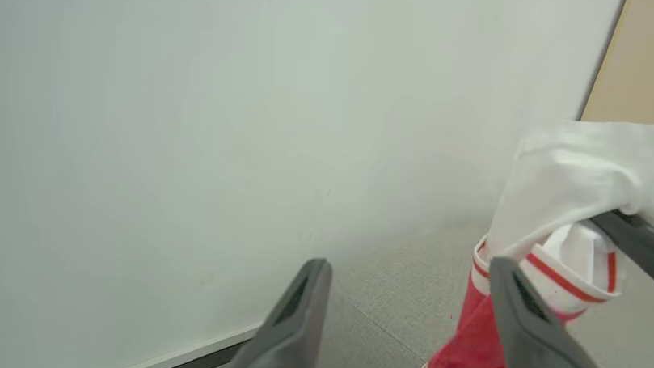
- So how far away from us is the surface at (512, 94) in this picture?
A. 1134 mm
B. 783 mm
- A
- how far the surface at (190, 176) from the surface at (527, 44)
A. 959 mm
B. 646 mm
C. 1424 mm
D. 435 mm
- A
- What depth does the camera see the surface at (190, 176) at?
A. 2304 mm
B. 1512 mm
C. 651 mm
D. 992 mm
- C
- the depth at the surface at (259, 122)?
A. 1124 mm
B. 693 mm
- B
- how far between the surface at (554, 59) and the surface at (580, 183)
A. 583 mm
B. 1276 mm
- B
- Measure the surface at (466, 167) to the surface at (259, 122), straight line.
A. 665 mm
B. 2845 mm
C. 321 mm
D. 1375 mm
- A
- How far into the scene is the surface at (580, 183), counting from the camera?
A. 360 mm
B. 167 mm
- B
